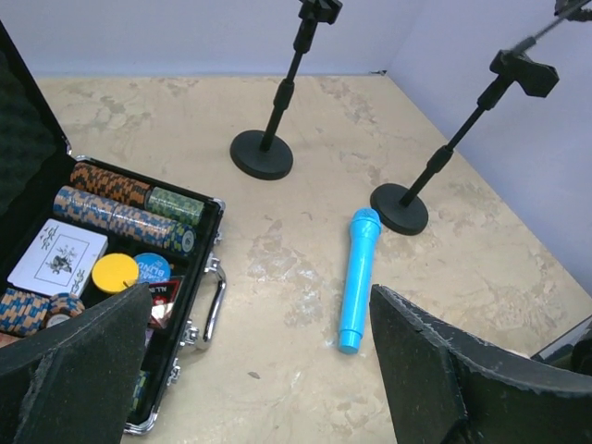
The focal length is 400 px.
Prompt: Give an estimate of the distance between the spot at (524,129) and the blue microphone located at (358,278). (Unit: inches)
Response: 21.3 inches

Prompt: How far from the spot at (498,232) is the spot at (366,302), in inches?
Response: 15.5 inches

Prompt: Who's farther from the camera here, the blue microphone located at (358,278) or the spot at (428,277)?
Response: the spot at (428,277)

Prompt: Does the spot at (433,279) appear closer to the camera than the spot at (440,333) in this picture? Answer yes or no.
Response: no

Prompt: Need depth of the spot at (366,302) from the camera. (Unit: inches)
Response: 21.4 inches

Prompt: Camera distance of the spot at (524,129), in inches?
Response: 32.6 inches

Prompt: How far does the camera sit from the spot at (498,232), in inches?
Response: 31.0 inches

